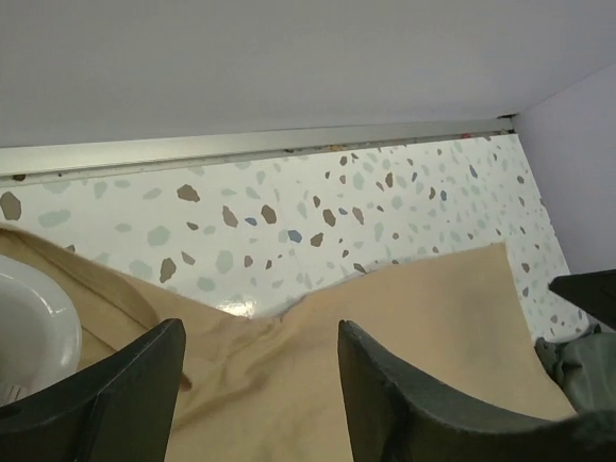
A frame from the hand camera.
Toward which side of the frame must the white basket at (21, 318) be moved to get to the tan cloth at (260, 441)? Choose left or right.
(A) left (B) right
(B)

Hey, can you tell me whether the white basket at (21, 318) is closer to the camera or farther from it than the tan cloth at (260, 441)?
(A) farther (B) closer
(B)

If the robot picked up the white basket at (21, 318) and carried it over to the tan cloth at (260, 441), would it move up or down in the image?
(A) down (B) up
(A)

